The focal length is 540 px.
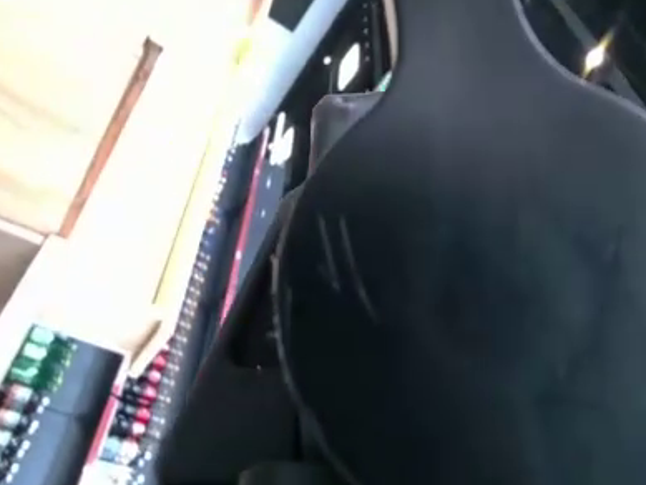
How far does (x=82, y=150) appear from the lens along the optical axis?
0.624 meters

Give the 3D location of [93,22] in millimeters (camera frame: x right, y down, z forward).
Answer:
(-220, -213, 529)

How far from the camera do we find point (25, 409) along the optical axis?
0.627m

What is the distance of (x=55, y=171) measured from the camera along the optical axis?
645 millimetres

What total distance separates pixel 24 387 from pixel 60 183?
0.782 ft

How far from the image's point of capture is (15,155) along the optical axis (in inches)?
24.94

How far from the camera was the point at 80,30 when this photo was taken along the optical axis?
0.534 m

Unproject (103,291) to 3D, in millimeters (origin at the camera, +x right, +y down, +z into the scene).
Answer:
(-314, 70, 801)

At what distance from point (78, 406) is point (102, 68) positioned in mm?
383

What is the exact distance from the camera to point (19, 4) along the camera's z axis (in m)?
0.521

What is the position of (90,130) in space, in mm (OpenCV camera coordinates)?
(-254, -124, 607)

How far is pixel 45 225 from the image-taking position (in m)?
0.700

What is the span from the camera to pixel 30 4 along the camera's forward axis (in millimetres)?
521

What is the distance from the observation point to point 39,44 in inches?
21.45
